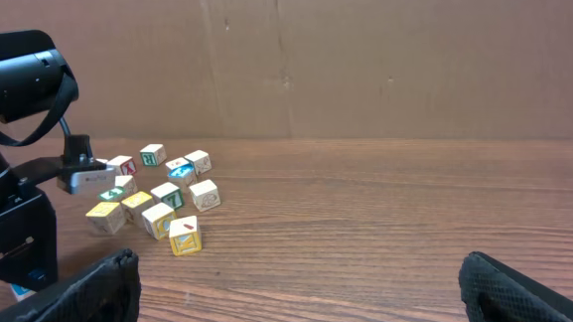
Going 300mm along the direction the fingers point: short of the butterfly cube @ [158, 216] still? No.
My fingers vs the yellow-faced cube @ [185, 235]: how far apart, left to right? Left 139mm.
Which way should the end effector shift to line up with the butterfly cube @ [158, 216], left or right? Left.
